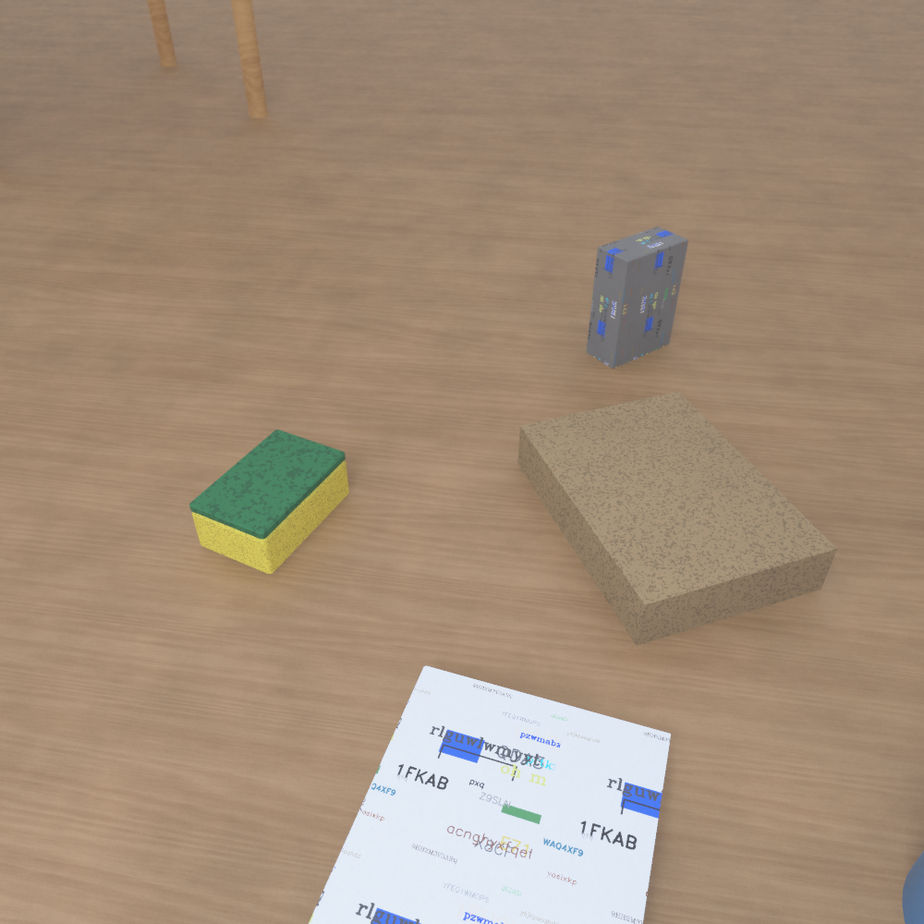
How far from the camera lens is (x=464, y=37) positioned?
1.632 metres

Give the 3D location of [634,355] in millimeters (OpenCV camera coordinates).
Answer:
(143, -88, 670)

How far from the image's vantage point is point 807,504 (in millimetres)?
534

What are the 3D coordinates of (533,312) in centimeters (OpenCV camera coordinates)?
(6.5, -13.6, 73.8)

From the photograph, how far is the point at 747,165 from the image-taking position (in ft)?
3.422

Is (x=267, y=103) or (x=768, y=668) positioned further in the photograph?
(x=267, y=103)

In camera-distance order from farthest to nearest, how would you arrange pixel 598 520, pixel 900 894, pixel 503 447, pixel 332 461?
pixel 503 447, pixel 332 461, pixel 598 520, pixel 900 894

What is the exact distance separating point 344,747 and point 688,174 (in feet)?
2.857

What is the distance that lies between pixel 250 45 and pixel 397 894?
115.3 cm

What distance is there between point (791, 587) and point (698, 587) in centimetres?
7.0

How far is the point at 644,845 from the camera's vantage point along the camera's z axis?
1.102ft

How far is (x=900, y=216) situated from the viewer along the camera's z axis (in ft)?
2.995

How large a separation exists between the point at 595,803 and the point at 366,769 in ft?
0.359

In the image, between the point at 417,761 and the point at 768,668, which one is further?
the point at 768,668

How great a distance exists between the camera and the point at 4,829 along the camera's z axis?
0.363 meters

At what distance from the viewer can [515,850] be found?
334mm

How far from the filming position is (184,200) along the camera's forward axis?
948 mm

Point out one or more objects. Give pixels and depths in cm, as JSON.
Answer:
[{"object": "box", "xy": [635, 296], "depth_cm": 63.0}]
